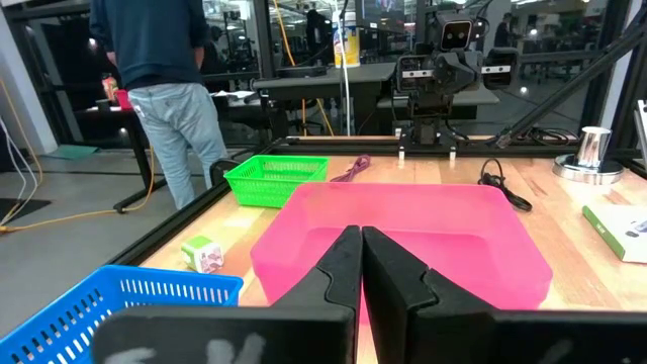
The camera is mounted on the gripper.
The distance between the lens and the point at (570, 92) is 24 in.
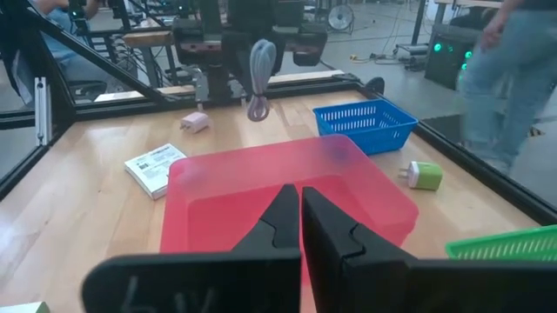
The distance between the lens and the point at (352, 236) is 3 in.
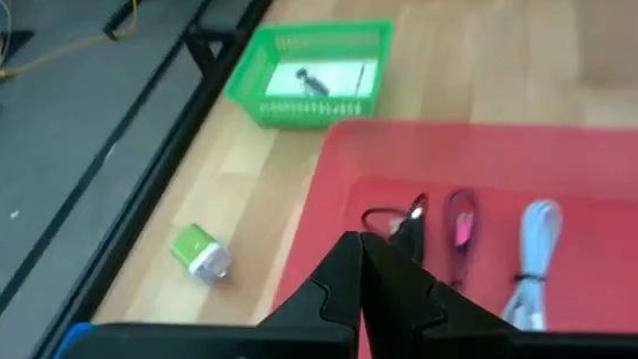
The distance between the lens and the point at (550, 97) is 14 in.
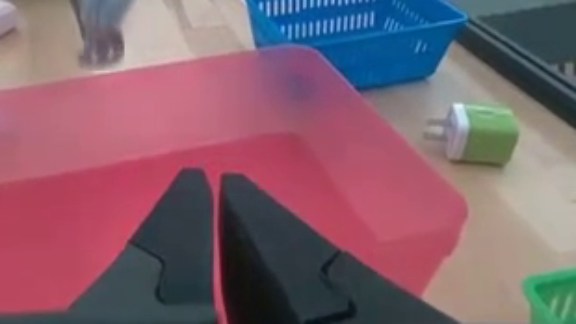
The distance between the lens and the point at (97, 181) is 16 in.
